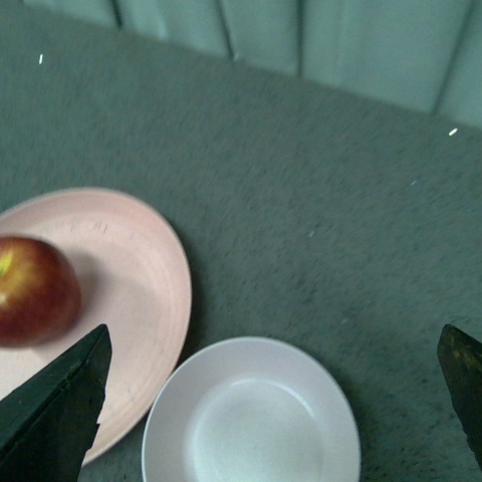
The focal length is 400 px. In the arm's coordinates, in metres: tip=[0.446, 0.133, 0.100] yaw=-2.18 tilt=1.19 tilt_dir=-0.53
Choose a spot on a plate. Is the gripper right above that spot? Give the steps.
Plate: at (250, 411)
Going straight down, the gripper lands at: (300, 467)
Gap right in the image ≈ -0.031 m
Gap up in the image ≈ 0.034 m
Image right, in the arm's axes = (cos(yaw), sin(yaw)) = (cos(-2.18), sin(-2.18)) = (-0.572, -0.820)
Image up, in the arm's axes = (-sin(yaw), cos(yaw)) = (0.820, -0.572)
Move = gap right × image right + gap up × image up = -0.031 × (-0.572, -0.820) + 0.034 × (0.820, -0.572) = (0.046, 0.006) m
New position = tip + move = (0.446, 0.133) + (0.046, 0.006) = (0.492, 0.139) m
Length of the move = √(0.046² + 0.006²) = 0.046 m
Lined up (within 0.02 m)? 0.046 ≥ 0.02, so no
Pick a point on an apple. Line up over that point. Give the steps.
Apple: at (14, 296)
Going straight down, the gripper lands at: (300, 467)
Gap right in the image ≈ -0.182 m
Gap up in the image ≈ 0.094 m
Image right, in the arm's axes = (cos(yaw), sin(yaw)) = (cos(-2.18), sin(-2.18)) = (-0.572, -0.820)
Image up, in the arm's axes = (-sin(yaw), cos(yaw)) = (0.820, -0.572)
Move = gap right × image right + gap up × image up = -0.182 × (-0.572, -0.820) + 0.094 × (0.820, -0.572) = (0.181, 0.095) m
New position = tip + move = (0.446, 0.133) + (0.181, 0.095) = (0.627, 0.228) m
Length of the move = √(0.181² + 0.095²) = 0.204 m
Lined up to begin with (within 0.02 m)? 0.204 ≥ 0.02, so no
